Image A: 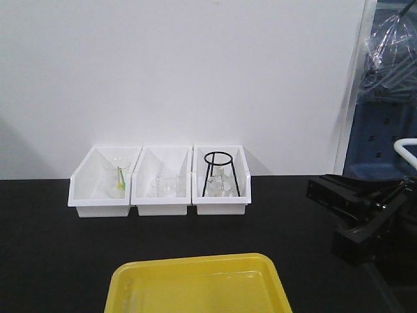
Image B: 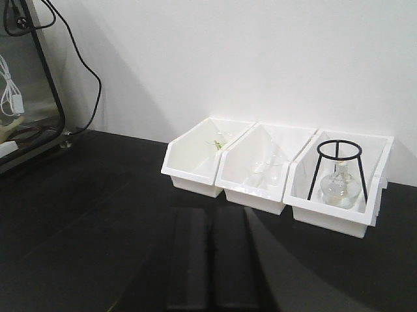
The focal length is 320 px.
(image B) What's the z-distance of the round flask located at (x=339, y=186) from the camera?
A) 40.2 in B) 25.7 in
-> B)
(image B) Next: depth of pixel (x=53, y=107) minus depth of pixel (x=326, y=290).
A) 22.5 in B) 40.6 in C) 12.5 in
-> B)
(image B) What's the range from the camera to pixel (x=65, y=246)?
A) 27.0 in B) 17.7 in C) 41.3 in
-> A)
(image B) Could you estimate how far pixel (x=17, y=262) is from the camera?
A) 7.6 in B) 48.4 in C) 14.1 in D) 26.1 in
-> D)
